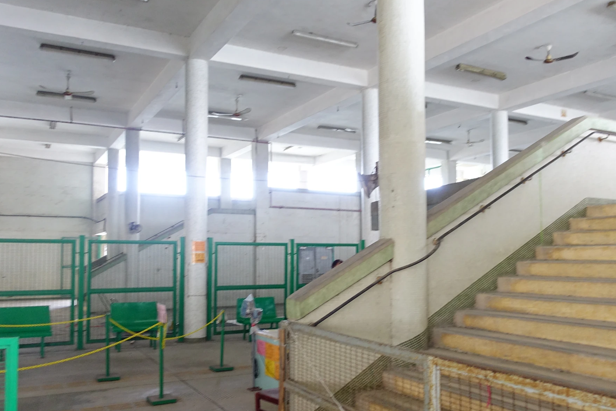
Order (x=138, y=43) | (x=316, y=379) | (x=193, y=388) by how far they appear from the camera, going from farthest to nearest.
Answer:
(x=138, y=43), (x=193, y=388), (x=316, y=379)

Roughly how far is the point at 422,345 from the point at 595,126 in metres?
3.46

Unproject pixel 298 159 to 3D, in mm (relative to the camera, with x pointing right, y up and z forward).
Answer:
(-450, 2343, 27134)

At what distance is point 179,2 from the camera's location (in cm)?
1026

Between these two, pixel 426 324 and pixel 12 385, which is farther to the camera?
pixel 426 324

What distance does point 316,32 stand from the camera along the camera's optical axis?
1170cm

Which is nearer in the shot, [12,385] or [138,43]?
[12,385]

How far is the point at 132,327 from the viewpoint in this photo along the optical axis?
975 centimetres

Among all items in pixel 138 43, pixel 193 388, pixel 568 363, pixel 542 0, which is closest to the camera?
pixel 568 363

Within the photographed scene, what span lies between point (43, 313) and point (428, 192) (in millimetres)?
7025

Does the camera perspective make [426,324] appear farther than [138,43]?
No

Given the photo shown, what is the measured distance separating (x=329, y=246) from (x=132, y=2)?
7489 mm

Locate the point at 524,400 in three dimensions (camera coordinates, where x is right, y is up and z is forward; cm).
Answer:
(150, -135, 361)

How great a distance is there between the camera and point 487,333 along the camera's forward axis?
4.82m

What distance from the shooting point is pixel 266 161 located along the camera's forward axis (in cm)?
1985

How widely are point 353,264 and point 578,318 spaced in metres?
2.07

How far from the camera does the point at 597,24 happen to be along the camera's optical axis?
37.4ft

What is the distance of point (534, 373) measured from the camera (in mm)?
3898

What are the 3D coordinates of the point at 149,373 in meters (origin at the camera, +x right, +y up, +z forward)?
(-2.44, -2.60, 8.15)

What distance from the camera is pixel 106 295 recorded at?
1528cm

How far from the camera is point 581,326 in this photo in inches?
163

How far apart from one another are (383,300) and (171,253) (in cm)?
1215

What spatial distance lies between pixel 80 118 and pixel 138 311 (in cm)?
976
